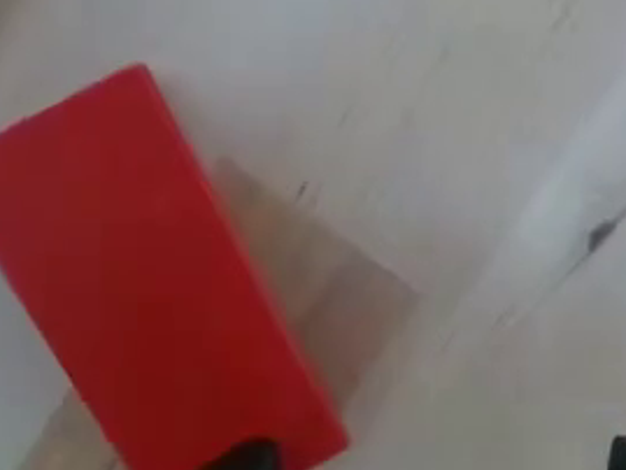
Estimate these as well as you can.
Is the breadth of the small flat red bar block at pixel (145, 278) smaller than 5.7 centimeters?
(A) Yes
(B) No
A
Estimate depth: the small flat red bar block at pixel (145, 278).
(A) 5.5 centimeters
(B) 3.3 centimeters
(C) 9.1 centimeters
C
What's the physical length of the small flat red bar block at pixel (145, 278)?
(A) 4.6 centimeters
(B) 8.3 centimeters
A
